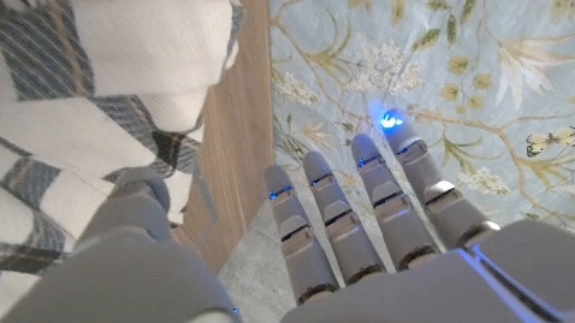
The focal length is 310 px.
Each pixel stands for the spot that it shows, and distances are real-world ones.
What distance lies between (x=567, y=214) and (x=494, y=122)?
0.250 meters

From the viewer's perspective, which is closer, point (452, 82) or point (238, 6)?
point (238, 6)

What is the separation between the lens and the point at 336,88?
641 mm

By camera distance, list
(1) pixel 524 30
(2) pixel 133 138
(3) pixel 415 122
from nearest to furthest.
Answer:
(2) pixel 133 138, (1) pixel 524 30, (3) pixel 415 122

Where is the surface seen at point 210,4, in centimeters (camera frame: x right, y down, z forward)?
(-6.0, -11.7, 29.5)

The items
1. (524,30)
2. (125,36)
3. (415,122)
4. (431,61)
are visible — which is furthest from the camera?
(415,122)

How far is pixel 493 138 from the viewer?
514 millimetres

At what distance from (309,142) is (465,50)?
0.432 m

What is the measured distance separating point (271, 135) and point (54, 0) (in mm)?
623

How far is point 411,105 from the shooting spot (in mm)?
566

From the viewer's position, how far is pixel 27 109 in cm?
24.8

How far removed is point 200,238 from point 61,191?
392 millimetres

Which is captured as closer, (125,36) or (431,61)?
(125,36)

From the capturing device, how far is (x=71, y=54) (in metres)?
0.231

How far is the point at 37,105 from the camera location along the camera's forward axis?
24.8 cm

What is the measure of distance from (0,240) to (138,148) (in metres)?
0.110

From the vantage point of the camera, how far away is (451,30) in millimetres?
445

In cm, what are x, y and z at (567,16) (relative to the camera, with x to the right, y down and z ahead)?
(34.2, -16.5, 35.3)

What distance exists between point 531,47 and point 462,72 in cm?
9.7

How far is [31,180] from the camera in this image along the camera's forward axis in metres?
0.289

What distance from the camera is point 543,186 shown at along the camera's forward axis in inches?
20.41

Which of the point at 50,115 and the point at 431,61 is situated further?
the point at 431,61

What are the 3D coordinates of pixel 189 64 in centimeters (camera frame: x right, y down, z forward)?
(-7.6, -7.0, 28.4)
